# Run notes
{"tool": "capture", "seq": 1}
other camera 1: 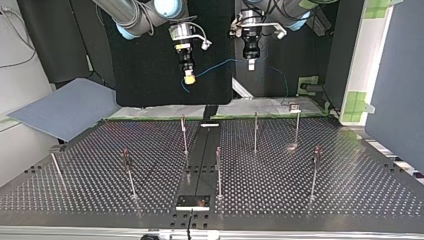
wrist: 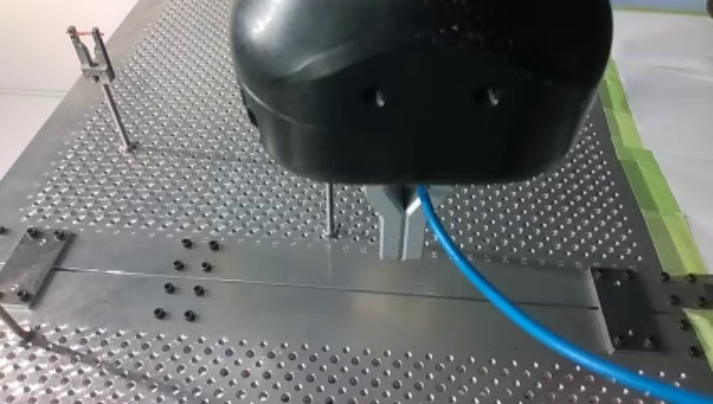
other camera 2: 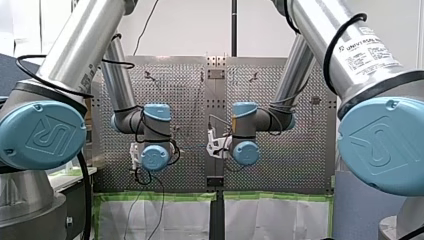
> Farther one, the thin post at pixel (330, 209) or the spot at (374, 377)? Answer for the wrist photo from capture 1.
The thin post at pixel (330, 209)
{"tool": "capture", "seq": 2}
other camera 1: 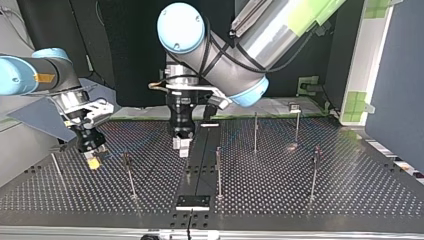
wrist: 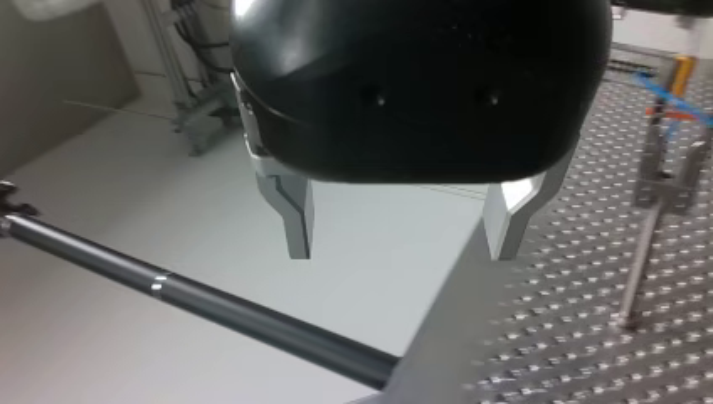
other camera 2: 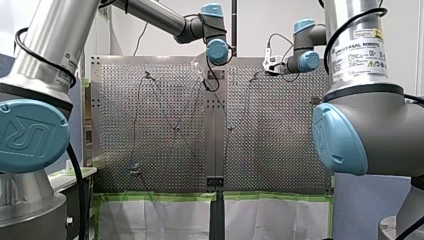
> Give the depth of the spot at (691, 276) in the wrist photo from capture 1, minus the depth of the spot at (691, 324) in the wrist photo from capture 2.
20.3 centimetres
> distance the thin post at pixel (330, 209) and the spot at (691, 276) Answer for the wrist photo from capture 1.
40.4 centimetres
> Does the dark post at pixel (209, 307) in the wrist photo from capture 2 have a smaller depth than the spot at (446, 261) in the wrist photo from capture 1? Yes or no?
Yes
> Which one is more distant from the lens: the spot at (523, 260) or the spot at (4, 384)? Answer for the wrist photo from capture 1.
The spot at (523, 260)
